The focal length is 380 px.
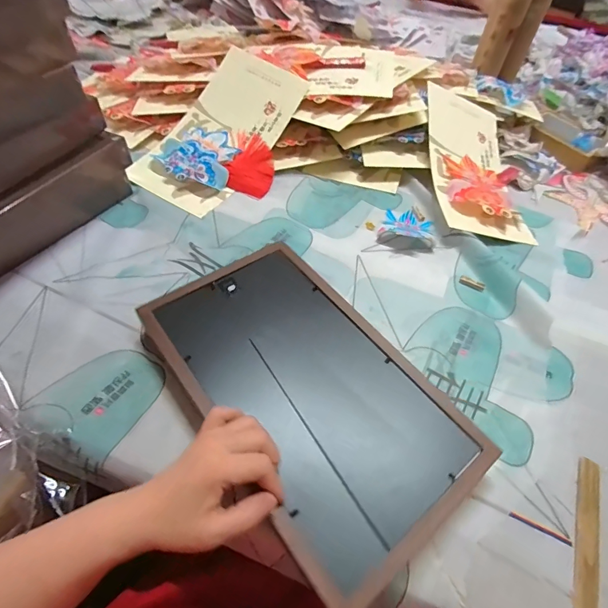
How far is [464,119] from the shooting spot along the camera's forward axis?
712mm

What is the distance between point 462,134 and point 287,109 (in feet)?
1.078

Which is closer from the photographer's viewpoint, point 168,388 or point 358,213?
point 168,388

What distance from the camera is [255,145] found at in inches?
26.56

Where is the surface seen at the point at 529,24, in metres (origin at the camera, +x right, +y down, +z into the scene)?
(0.494, -0.611, 0.812)

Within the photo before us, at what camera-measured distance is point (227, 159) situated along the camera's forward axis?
2.149 feet

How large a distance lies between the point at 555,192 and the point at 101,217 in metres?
0.800

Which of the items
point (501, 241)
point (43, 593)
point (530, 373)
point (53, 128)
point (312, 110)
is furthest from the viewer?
point (312, 110)

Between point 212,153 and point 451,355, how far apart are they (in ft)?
1.651

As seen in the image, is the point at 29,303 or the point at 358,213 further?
the point at 358,213

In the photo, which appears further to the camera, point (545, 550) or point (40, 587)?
point (545, 550)

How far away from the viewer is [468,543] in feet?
1.106

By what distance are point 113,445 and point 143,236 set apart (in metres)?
0.300

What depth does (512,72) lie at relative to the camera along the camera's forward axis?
2.887 ft

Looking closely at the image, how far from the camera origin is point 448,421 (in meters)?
0.366

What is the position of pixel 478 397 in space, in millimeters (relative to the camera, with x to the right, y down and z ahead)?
(201, 107, 428)

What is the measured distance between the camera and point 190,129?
26.82 inches

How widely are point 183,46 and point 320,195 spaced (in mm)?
489

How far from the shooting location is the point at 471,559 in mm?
331

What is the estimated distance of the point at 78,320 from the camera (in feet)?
1.530

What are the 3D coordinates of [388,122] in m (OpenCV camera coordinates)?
(0.158, -0.338, 0.699)

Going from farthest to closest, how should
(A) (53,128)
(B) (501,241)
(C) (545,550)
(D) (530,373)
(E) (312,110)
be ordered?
(E) (312,110)
(B) (501,241)
(A) (53,128)
(D) (530,373)
(C) (545,550)

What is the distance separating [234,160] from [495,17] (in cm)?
68.0
